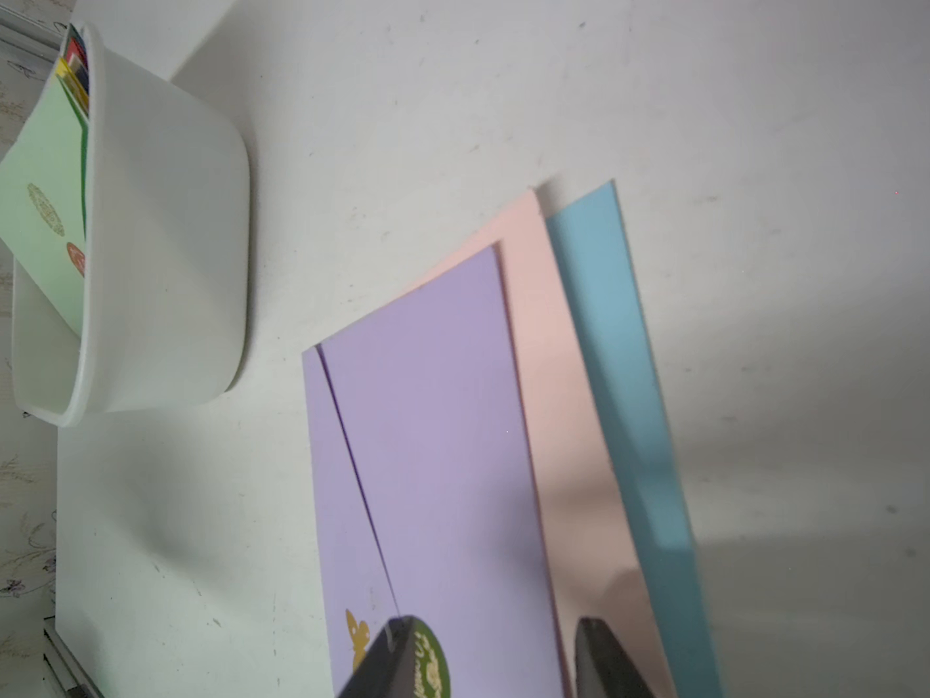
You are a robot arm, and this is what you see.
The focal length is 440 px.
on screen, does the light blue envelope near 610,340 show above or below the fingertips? above
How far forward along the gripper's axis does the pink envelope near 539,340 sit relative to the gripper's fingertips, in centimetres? 4.9
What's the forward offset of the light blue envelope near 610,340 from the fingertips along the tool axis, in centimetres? 3.8
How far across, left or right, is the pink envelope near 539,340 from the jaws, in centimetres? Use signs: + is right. 1.4
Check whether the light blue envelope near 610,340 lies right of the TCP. yes
